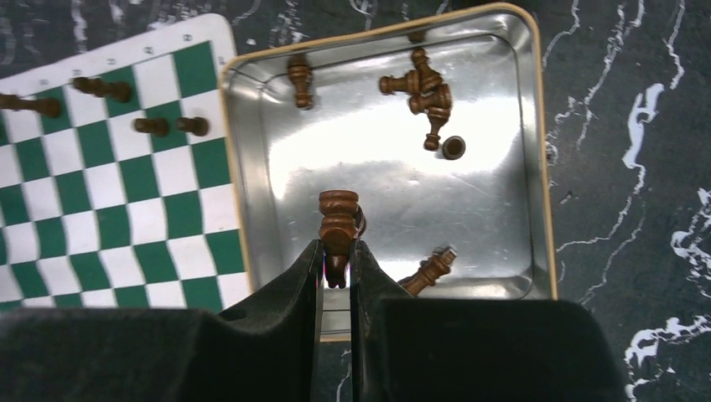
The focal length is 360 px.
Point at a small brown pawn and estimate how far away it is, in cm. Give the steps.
Position in the image: (406, 84)
Opposite edges: (379, 84), (418, 81)
Span in pixels = sqrt((418 - 379)**2 + (84 - 81)**2) = 39 px
Physical span ~ 2.6 cm
Distance = focal length * physical span / span in pixels = 360 * 2.6 / 39 = 24.0 cm
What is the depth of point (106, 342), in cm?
3.2
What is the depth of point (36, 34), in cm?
31.4
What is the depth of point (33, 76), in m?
0.319
